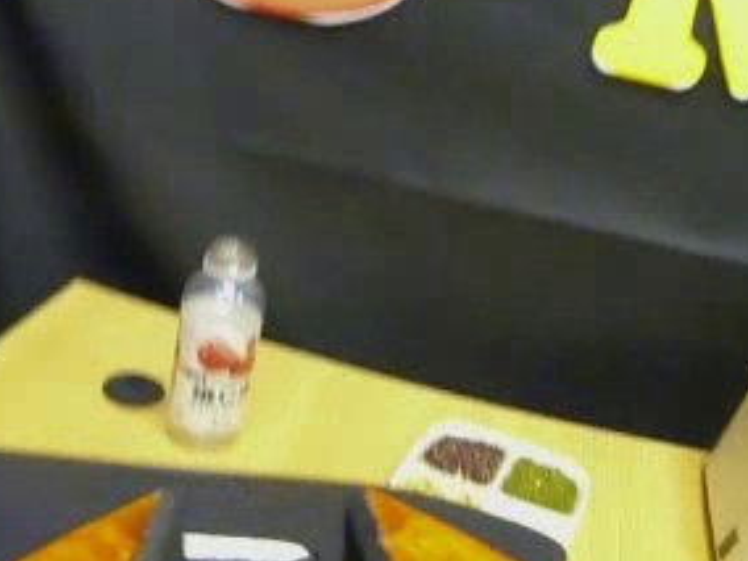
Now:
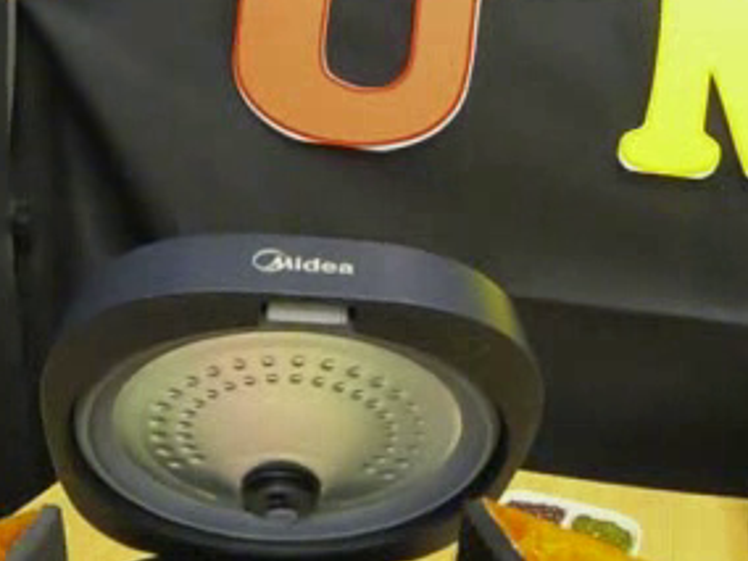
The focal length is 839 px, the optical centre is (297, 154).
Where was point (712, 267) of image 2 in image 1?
[682, 188]
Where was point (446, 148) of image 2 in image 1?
[398, 25]
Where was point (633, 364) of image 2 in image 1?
[582, 288]
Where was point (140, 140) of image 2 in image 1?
[55, 1]
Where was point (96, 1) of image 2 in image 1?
out of view
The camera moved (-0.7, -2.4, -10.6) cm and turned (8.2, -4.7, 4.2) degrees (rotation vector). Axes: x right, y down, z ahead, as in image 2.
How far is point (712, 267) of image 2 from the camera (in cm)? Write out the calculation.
In image 1: (682, 188)
Lens distortion: too large to triangulate
Estimated depth ≈ 83.0 cm
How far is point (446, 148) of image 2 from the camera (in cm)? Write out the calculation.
In image 1: (398, 25)
Lens distortion: too large to triangulate
Estimated depth ≈ 91.3 cm
